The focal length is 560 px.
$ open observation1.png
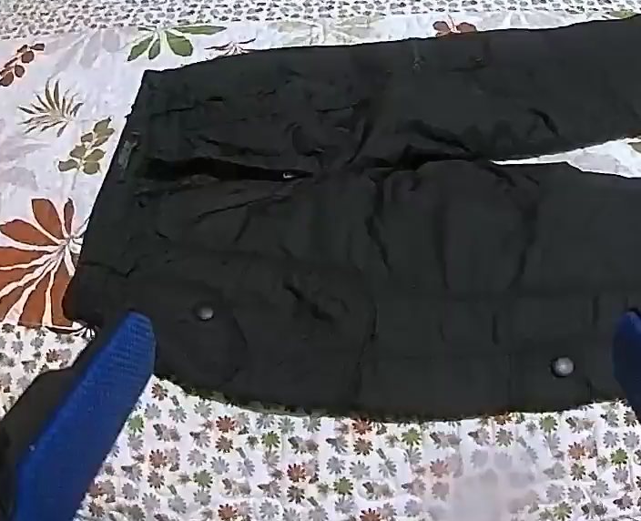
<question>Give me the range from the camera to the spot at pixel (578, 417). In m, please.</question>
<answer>0.365 m</answer>
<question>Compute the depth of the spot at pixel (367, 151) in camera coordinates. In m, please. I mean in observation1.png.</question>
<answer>0.489 m</answer>
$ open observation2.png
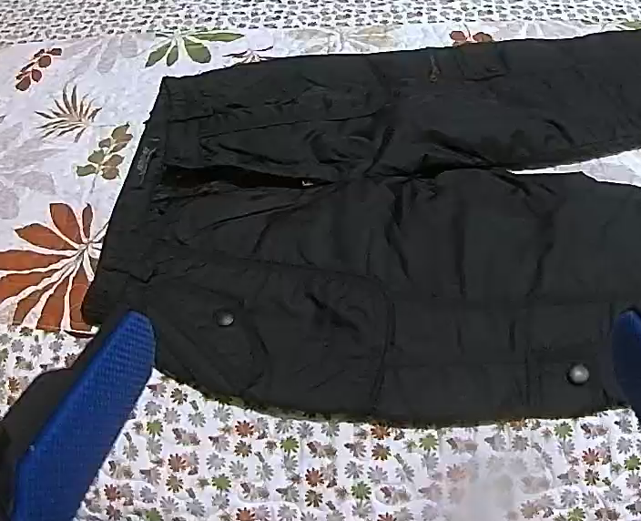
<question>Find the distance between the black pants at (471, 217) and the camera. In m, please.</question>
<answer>0.465 m</answer>
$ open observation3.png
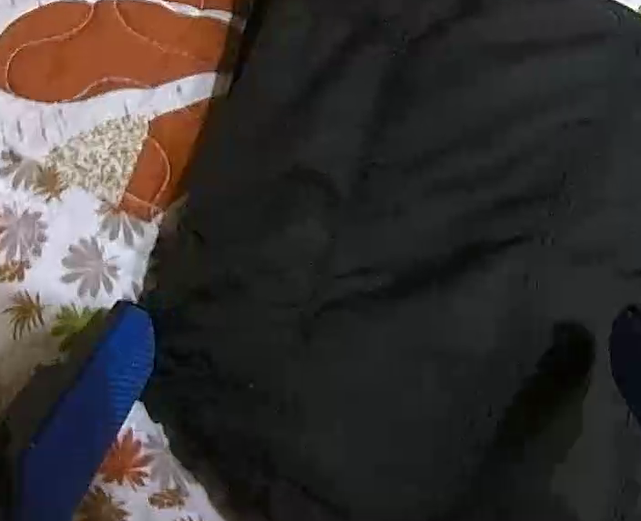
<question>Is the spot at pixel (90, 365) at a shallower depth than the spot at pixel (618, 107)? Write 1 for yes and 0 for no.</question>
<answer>1</answer>
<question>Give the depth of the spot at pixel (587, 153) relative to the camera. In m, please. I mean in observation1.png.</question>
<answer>0.492 m</answer>
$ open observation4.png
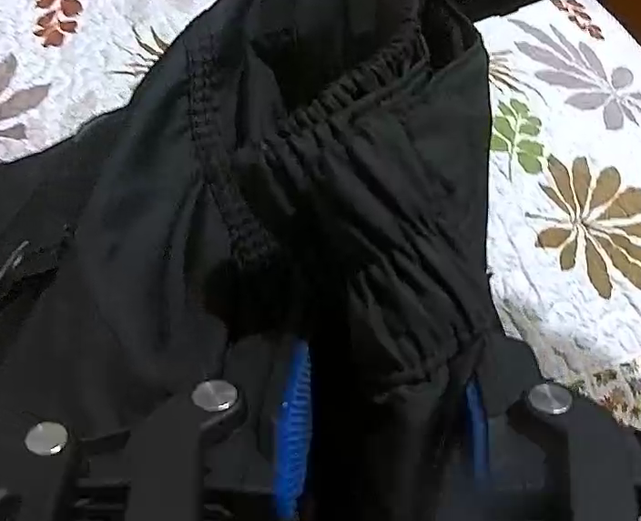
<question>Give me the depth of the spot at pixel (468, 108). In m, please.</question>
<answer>0.106 m</answer>
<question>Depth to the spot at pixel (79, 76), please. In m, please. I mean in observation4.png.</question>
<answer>0.366 m</answer>
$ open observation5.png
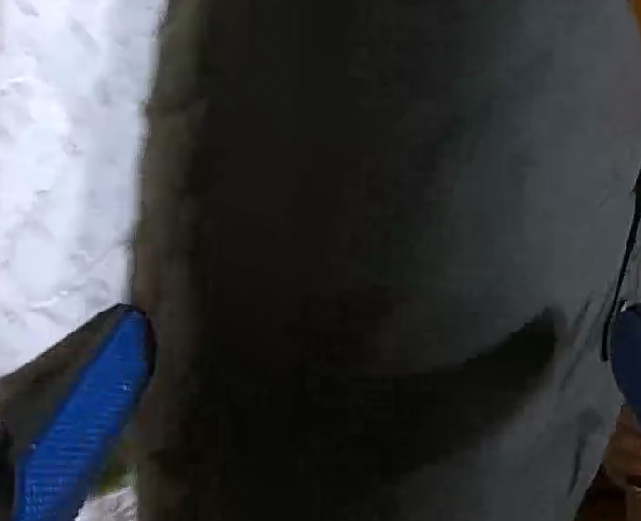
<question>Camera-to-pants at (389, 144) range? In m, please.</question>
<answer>0.094 m</answer>
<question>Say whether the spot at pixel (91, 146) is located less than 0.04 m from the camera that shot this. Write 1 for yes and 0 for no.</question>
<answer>0</answer>
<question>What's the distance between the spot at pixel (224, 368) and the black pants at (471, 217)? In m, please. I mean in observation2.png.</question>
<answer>0.238 m</answer>
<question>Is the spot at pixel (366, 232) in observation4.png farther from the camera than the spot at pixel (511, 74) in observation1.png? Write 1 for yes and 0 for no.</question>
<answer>0</answer>
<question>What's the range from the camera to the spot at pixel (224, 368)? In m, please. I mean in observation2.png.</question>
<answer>0.409 m</answer>
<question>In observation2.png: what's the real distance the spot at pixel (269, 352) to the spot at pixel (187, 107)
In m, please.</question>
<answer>0.310 m</answer>
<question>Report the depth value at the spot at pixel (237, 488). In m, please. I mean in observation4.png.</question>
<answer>0.072 m</answer>
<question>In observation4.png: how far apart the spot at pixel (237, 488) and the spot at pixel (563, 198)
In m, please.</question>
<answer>0.367 m</answer>
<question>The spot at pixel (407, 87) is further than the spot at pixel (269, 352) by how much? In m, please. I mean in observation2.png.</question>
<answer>0.161 m</answer>
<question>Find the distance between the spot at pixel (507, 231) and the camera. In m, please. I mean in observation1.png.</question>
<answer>0.442 m</answer>
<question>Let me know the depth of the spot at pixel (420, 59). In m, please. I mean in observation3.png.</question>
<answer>0.120 m</answer>
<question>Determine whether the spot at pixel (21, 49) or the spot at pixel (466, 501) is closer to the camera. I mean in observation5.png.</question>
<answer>The spot at pixel (21, 49)</answer>
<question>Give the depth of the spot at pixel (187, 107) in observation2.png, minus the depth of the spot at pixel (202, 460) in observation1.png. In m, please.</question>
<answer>0.209 m</answer>
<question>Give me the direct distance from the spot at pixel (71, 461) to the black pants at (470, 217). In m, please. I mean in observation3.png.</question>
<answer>0.090 m</answer>
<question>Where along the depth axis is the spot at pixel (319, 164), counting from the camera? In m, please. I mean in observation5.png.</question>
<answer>0.099 m</answer>
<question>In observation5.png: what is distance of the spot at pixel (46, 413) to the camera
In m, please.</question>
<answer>0.082 m</answer>
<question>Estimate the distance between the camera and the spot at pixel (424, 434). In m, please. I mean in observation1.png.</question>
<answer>0.377 m</answer>
